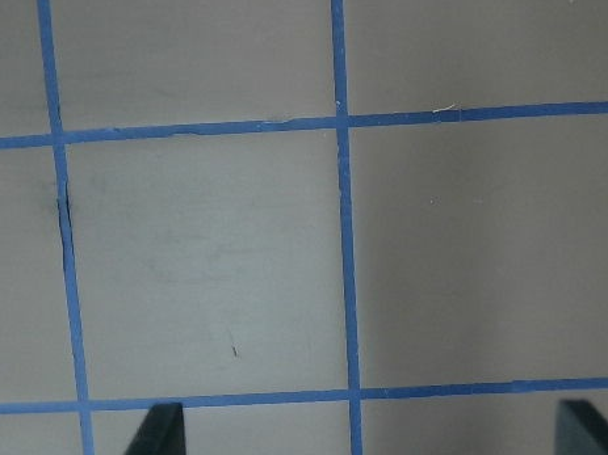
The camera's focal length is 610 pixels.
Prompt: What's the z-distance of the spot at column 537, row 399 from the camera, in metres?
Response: 0.536m

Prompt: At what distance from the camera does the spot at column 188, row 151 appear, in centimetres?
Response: 51.5cm

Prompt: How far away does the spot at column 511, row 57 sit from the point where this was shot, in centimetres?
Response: 48.9cm

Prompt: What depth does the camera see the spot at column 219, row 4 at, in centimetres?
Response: 49.3cm

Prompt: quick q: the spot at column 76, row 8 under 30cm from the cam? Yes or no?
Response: no

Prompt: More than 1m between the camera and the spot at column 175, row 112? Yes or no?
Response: no

